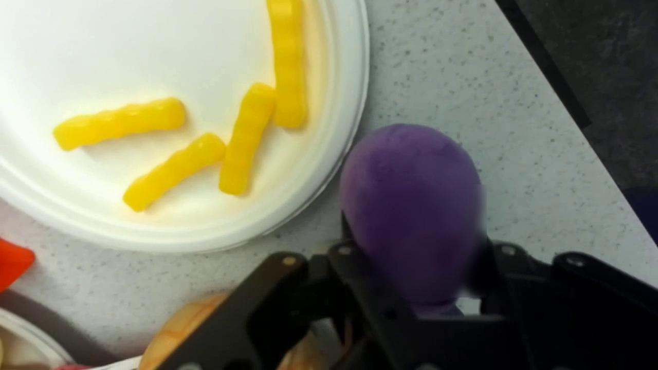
1. From where the camera sits, does the purple plushie seen at 410,185 lie nearer than point 587,98?
A: No
B: Yes
B: Yes
2. Camera distance of point 536,172?
A: 400 millimetres
B: 186 millimetres
B: 186 millimetres
3. Would you say point 165,196 lies more than 400 millimetres from where the camera is?
A: No
B: Yes
A: No
4. How far is it from the purple plushie seen at 410,185 over to point 587,98?
A: 1188 millimetres
B: 763 millimetres
A: 1188 millimetres
